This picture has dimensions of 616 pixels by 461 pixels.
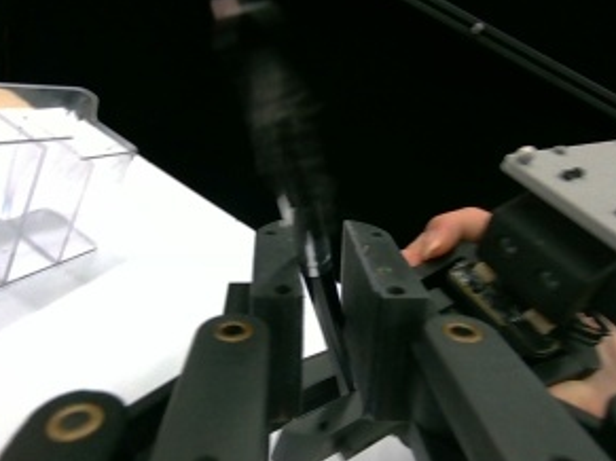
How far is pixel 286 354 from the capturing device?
7.3 cm

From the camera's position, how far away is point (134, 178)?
0.45m

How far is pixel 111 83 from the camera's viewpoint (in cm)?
97.8

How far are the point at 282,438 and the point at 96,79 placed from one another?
1.05 meters

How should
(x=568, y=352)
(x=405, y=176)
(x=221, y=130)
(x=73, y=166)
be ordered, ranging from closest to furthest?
(x=568, y=352), (x=73, y=166), (x=405, y=176), (x=221, y=130)

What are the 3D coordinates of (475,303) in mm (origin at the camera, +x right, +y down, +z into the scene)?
(65, 28, 183)

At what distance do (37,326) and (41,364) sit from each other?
0.090 feet

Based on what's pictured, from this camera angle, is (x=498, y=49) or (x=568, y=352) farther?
(x=498, y=49)

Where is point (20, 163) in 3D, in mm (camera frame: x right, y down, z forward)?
(-143, -33, 218)

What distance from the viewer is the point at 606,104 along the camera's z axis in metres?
0.72

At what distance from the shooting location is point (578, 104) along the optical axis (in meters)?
0.74

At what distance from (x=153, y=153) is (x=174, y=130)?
0.08 m

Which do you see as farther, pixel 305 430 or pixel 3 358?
pixel 3 358

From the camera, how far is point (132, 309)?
0.30 m

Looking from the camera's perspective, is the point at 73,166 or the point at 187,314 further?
the point at 187,314

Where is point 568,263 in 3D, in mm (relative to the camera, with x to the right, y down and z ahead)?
(84, 11, 154)

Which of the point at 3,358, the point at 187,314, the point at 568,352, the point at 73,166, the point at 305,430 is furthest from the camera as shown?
the point at 187,314

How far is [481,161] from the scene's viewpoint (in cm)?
79.2

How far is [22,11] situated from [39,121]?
3.227 ft

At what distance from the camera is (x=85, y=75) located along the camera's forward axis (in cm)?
99.6

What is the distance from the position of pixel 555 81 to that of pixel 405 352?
2.601ft

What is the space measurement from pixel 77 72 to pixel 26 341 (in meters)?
0.94

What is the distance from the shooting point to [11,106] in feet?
0.84
